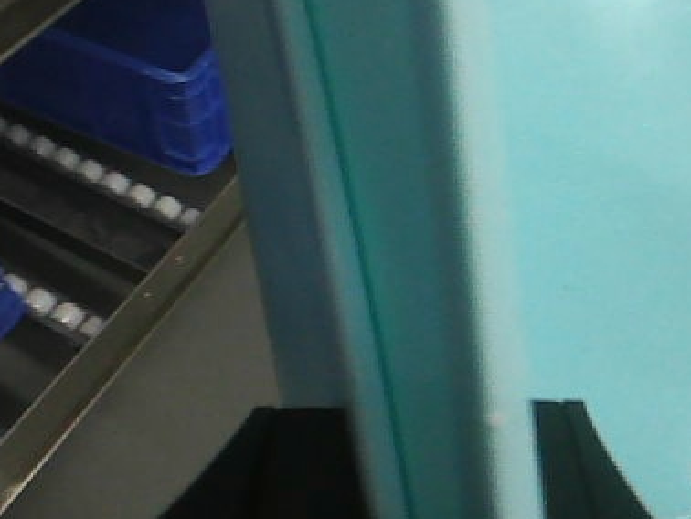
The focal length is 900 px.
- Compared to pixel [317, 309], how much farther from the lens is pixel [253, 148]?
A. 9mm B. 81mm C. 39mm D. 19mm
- C
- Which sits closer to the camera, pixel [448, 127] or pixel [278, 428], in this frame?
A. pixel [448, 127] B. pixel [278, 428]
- A
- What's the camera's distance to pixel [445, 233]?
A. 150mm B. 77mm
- B
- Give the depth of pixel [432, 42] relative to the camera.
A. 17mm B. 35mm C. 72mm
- C
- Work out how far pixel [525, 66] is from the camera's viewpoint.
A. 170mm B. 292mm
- A
